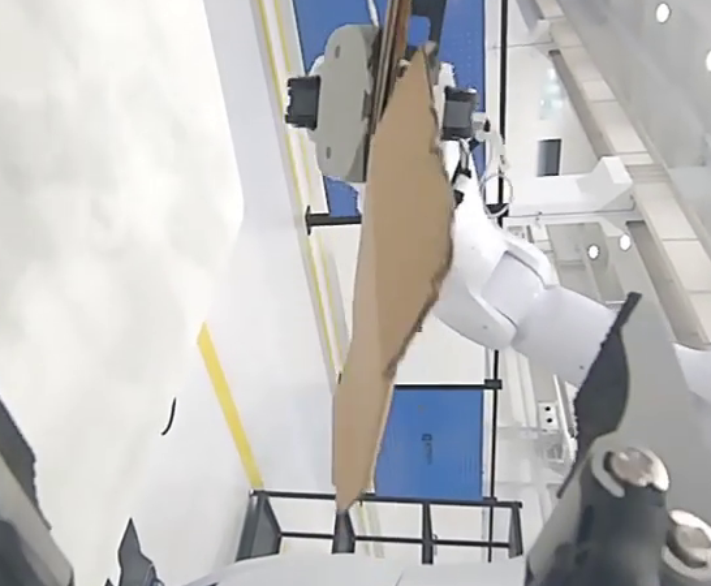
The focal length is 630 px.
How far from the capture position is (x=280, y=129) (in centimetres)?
329.0

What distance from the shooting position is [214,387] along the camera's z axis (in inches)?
88.65

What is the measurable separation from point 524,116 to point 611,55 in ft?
3.958

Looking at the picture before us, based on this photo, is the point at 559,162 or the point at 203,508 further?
the point at 559,162

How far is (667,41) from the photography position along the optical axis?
5.953m

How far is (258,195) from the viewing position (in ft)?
9.460

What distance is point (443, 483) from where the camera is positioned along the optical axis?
14.562ft

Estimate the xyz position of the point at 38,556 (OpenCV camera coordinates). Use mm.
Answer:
(-38, 31, 71)

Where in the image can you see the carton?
(400, 220)

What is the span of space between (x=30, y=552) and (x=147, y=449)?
49.5 cm

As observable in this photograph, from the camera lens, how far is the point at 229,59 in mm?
2568

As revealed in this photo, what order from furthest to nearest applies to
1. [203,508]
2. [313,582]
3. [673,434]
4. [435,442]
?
[435,442], [203,508], [313,582], [673,434]

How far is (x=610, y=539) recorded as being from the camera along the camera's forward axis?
7.3 cm

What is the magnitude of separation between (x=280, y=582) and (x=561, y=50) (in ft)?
22.995

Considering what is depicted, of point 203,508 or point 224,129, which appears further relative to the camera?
point 203,508

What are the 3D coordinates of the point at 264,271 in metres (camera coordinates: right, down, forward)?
(-0.427, -0.101, 2.915)

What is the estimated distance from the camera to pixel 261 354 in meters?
2.823

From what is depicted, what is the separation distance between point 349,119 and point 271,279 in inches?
109.39
